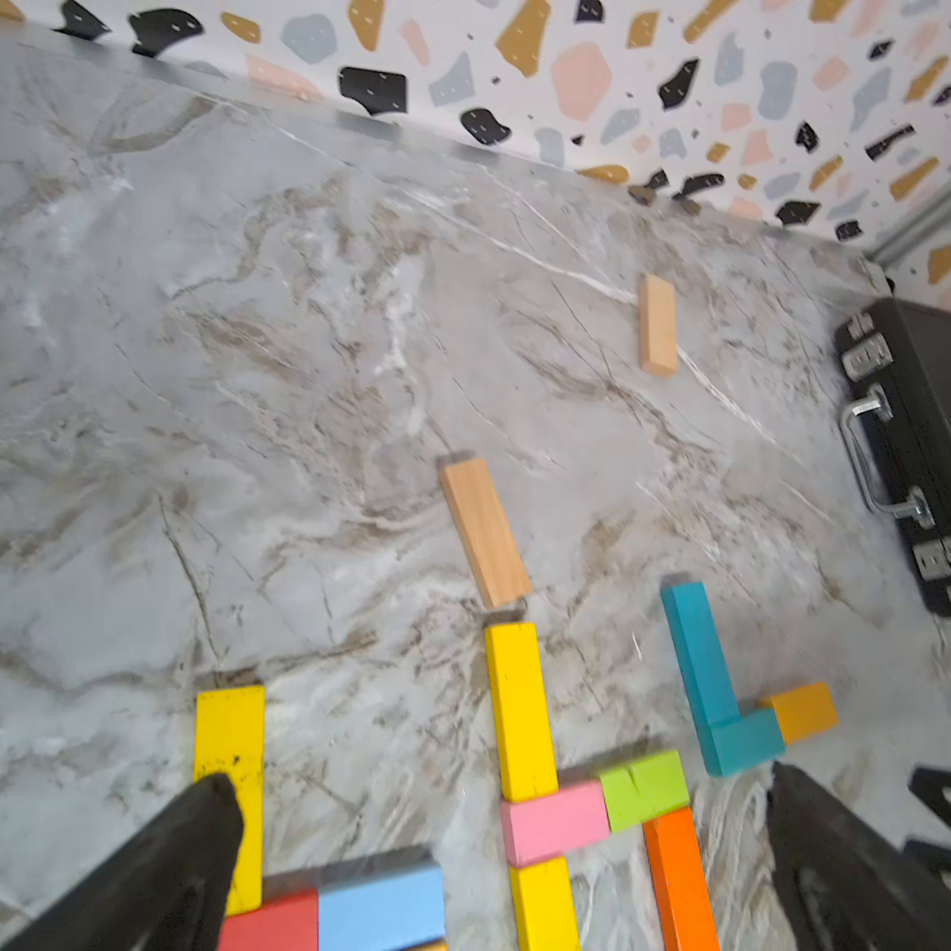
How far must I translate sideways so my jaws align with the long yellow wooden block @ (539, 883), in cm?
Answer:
2.0 centimeters right
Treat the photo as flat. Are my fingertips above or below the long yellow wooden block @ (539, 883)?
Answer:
above
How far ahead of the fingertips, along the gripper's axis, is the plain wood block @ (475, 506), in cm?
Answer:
23.8 centimeters
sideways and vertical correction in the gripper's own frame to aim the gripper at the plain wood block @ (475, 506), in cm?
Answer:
1.6 centimeters left; 7.2 centimeters down
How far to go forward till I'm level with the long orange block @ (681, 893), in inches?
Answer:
4.6 inches
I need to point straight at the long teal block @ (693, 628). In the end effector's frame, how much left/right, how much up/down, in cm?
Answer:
13.5 centimeters right; 16.0 centimeters down
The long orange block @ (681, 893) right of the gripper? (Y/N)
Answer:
Y
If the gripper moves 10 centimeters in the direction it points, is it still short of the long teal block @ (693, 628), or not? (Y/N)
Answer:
Y
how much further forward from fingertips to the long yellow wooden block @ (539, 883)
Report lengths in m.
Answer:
0.104 meters
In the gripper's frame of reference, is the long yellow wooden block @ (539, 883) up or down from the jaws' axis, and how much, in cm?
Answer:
21.2 centimeters down
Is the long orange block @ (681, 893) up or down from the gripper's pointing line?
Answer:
down
